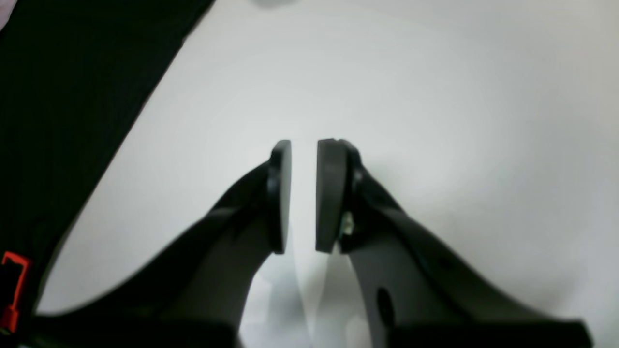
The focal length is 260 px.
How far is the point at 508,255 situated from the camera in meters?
0.168

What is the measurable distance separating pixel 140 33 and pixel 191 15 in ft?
0.179

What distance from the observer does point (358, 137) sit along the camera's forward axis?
206 mm

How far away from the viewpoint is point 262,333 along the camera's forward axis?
16.4cm

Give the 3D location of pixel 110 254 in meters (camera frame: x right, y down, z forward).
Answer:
(-0.148, 0.056, 0.189)

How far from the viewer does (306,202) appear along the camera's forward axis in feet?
0.629

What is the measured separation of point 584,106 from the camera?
20.1 cm

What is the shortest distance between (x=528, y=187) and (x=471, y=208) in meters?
0.044

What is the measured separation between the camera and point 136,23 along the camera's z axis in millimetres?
274

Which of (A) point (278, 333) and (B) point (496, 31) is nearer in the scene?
(A) point (278, 333)

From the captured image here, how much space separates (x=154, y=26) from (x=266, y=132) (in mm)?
183

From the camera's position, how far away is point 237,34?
0.840 ft

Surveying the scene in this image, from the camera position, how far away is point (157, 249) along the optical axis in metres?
0.187

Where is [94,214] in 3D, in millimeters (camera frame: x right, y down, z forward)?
(-170, 29, 201)

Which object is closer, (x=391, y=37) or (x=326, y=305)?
(x=326, y=305)

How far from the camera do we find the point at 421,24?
0.243 m

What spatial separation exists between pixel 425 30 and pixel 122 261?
314 millimetres

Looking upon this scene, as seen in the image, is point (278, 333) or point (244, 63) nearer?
point (278, 333)

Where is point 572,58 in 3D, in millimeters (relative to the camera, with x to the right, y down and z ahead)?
(217, -100, 217)

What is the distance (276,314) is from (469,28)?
287 mm

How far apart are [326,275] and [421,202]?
8.3 cm
